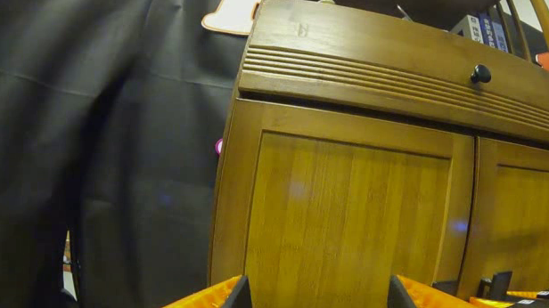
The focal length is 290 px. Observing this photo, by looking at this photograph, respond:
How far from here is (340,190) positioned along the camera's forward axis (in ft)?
0.865

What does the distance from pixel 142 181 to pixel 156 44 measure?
417 millimetres

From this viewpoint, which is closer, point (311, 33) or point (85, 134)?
point (311, 33)

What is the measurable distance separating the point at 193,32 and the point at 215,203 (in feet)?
2.157

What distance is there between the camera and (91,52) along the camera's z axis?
0.475m

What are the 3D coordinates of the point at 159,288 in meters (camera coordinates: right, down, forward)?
(-0.327, 0.407, 0.649)

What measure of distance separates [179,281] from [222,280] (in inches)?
20.26

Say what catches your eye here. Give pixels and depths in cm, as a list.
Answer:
- shoe cabinet (377,198): 26.2 cm

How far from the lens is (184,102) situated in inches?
27.60

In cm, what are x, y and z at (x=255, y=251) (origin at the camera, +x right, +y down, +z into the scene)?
(-2.1, 10.4, 25.6)

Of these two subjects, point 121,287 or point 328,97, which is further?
point 121,287

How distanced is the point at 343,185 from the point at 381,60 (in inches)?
6.46

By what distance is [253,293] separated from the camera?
25.0cm

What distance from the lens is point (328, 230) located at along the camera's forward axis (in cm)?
25.9

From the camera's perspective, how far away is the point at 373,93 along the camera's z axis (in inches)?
10.88

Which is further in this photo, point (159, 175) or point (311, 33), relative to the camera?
point (159, 175)

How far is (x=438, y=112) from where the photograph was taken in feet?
0.889

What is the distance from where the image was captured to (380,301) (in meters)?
0.247
